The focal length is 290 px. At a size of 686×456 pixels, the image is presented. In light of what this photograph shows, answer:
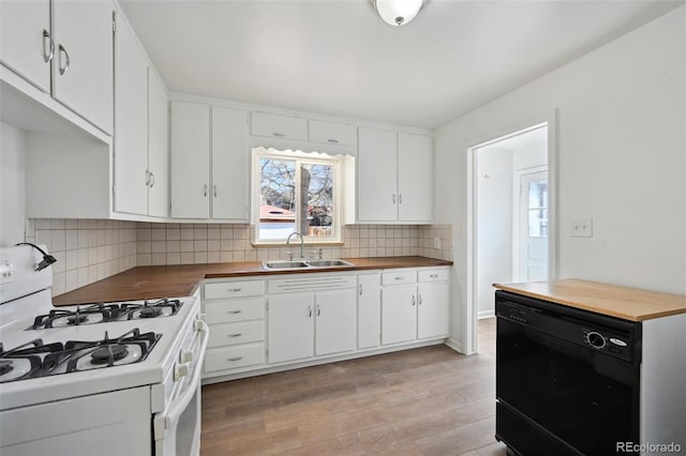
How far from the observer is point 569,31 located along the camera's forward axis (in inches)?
64.4

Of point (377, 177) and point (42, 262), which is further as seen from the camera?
point (377, 177)

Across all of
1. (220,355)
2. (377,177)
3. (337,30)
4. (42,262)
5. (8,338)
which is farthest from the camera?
(377,177)

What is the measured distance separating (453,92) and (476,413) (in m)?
2.38

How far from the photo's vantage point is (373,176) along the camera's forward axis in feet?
10.1

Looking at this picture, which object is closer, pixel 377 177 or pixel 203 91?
pixel 203 91

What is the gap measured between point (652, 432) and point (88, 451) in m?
1.85

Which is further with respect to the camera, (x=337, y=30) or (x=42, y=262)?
(x=337, y=30)

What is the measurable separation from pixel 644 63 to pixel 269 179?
9.23ft

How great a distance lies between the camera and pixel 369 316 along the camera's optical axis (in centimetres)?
272

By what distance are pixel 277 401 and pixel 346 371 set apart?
2.14ft

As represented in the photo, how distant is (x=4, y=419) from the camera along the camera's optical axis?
65cm

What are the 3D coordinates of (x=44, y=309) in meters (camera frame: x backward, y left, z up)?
(-1.25, 1.28, -0.35)

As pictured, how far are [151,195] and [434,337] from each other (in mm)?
2788

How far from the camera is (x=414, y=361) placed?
2.69 metres

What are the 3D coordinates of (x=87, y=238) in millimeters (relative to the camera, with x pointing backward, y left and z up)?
(-1728, 1513, -60)

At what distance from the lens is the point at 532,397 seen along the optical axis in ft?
4.79

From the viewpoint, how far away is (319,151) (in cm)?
284

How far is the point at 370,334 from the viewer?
8.95ft

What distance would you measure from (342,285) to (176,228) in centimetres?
159

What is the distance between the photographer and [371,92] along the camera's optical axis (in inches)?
93.5

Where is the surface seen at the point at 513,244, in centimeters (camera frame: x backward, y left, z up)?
(-414, -243, -24)

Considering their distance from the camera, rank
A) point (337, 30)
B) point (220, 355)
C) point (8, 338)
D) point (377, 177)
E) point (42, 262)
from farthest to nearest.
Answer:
point (377, 177) → point (220, 355) → point (337, 30) → point (42, 262) → point (8, 338)
